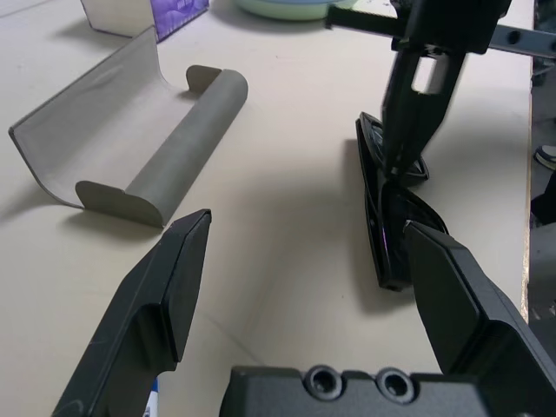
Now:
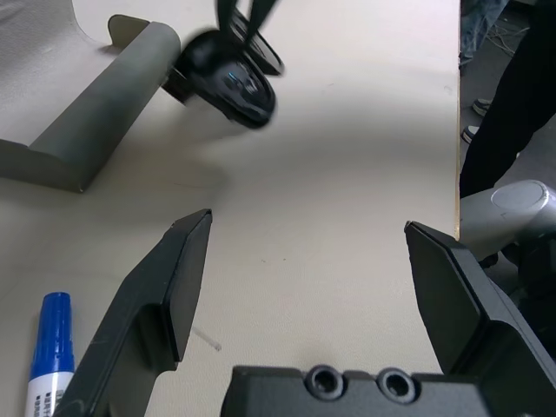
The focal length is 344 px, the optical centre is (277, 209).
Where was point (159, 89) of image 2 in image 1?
[228, 129]
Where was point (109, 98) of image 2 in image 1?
[187, 144]
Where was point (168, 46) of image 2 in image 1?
[237, 91]
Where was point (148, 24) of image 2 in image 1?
[220, 72]
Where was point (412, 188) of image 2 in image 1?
[475, 226]
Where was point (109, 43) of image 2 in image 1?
[187, 88]
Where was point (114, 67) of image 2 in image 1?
[192, 114]
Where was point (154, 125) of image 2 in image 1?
[224, 164]
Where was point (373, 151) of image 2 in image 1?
[433, 187]
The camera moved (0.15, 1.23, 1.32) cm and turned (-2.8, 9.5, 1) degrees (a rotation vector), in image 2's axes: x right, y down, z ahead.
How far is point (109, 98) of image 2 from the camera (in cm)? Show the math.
In image 1: (187, 144)
Lens distortion: small
Without the rotation = (187, 144) rotated by (2.8, -9.5, -1) degrees = (120, 124)
Parallax in y = 124 - 98 = 26 px
Pixels from centre = 124 - 209 = -85 px
Depth = (focal length * move down - pixels from centre * move ahead) / parallax = (344 * 1.23 - (-85) * 1.32) / 26 = (423.12 - (-112.2)) / 26 = 535.32 / 26 = 20.6 cm
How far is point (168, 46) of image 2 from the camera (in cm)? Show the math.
In image 1: (237, 91)
Lens distortion: small
Without the rotation = (237, 91) rotated by (2.8, -9.5, -1) degrees = (174, 69)
Parallax in y = 69 - 46 = 23 px
Pixels from centre = 69 - 209 = -140 px
Depth = (focal length * move down - pixels from centre * move ahead) / parallax = (344 * 1.23 - (-140) * 1.32) / 23 = (423.12 - (-184.8)) / 23 = 607.92 / 23 = 26.4 cm
